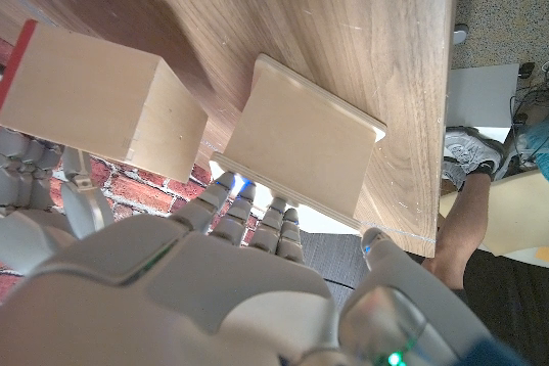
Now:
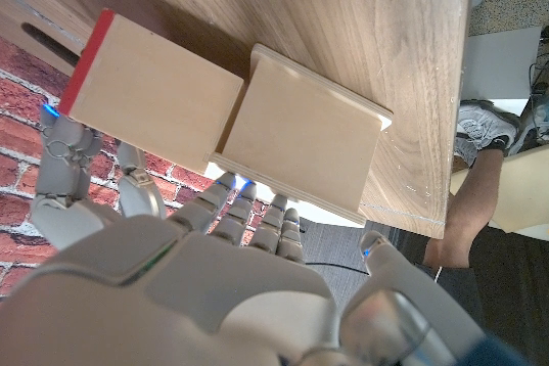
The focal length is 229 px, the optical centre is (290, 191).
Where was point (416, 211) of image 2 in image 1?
[408, 228]
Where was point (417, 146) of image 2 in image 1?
[408, 163]
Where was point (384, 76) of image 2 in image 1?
[379, 96]
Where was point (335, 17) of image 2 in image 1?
[337, 44]
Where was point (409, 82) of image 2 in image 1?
[400, 103]
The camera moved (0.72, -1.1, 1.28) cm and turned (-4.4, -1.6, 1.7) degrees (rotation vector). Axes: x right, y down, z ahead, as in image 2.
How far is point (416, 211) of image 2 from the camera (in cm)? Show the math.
Same point in image 1: (408, 228)
Lens distortion: small
Corrected for the turn = (408, 228) rotated by (4.4, 1.6, -1.7) degrees = (416, 207)
Shift in y = 207 - 211 = -4 px, too small to triangulate
Depth by eye ≈ 53.1 cm
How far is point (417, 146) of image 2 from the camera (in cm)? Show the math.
Same point in image 1: (408, 163)
Lens distortion: small
Corrected for the turn = (408, 163) rotated by (4.4, 1.6, -1.7) degrees = (417, 141)
Shift in y = 141 - 146 = -5 px, too small to triangulate
Depth by eye ≈ 27.8 cm
